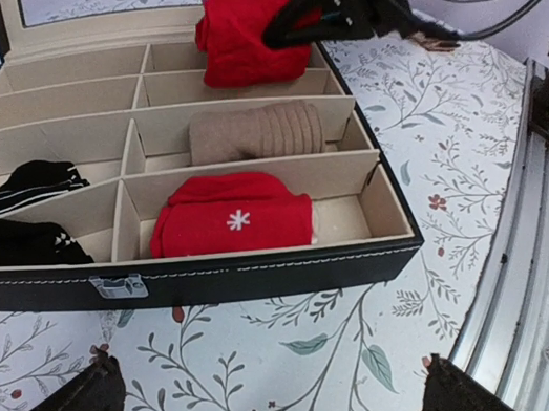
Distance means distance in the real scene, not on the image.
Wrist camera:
dist the spot at pixel x=58, y=386 to the spot at pixel x=153, y=152: 0.180 meters
camera distance difference the spot at pixel x=312, y=56 vs the spot at pixel x=359, y=309: 0.089 meters
the spot at pixel x=500, y=185 vs the spot at pixel x=364, y=272 depth delta: 0.094 meters
distance camera to the spot at pixel x=153, y=152: 0.263 meters
range to the spot at pixel x=121, y=304: 0.191 meters
depth reading for the spot at pixel x=58, y=386: 0.162 meters
point-to-point distance the spot at pixel x=359, y=309–the spot at pixel x=500, y=185: 0.206 meters
